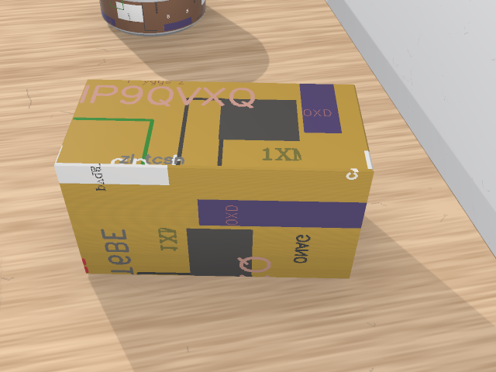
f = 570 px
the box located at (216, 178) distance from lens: 22.8 cm
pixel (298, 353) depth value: 24.5 cm
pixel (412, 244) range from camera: 29.1 cm
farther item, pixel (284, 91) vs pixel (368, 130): Pixel (368, 130)
